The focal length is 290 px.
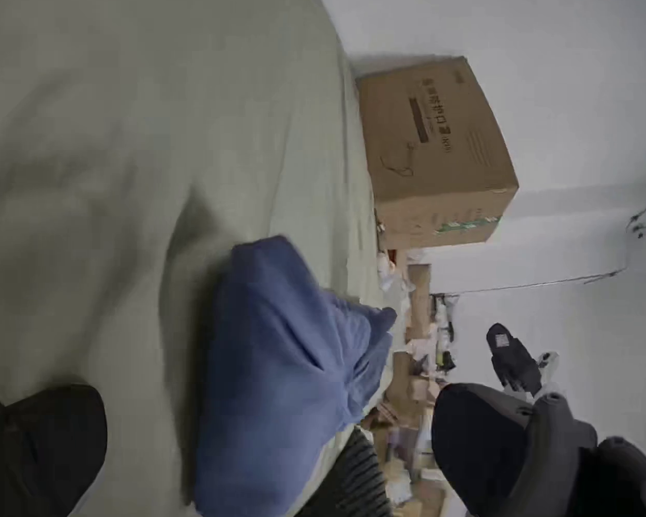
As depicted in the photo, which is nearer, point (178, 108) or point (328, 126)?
point (178, 108)

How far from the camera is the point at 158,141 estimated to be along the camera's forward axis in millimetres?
94

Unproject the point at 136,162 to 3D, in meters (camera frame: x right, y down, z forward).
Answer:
(-0.063, -0.033, 0.084)

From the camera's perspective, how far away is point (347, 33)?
879mm

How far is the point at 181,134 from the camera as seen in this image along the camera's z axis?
107mm

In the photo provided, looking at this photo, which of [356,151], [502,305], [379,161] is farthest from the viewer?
[502,305]

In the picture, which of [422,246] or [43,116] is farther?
[422,246]

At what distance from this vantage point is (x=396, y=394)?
168.2cm

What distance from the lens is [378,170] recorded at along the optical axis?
953 millimetres

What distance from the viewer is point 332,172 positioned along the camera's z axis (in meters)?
0.385

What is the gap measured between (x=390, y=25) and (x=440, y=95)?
31.6 cm

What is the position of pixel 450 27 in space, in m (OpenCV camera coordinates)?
(0.520, -0.835, 0.818)

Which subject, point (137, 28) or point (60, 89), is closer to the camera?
point (60, 89)

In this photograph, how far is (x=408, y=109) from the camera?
0.978 m

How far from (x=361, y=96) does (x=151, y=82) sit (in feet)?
3.753

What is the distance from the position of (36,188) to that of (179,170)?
6.1 cm

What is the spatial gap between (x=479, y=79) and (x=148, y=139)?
1.451 metres

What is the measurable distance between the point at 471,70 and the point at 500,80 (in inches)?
9.60

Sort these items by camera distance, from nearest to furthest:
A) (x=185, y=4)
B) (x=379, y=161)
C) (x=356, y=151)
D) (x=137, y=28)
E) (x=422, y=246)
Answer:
(x=137, y=28)
(x=185, y=4)
(x=356, y=151)
(x=379, y=161)
(x=422, y=246)

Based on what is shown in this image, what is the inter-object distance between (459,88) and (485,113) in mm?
146

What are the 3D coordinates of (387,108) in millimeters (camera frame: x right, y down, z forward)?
(260, -555, 1005)

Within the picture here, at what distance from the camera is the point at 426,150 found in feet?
3.015

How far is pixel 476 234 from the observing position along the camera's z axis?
118.4 cm
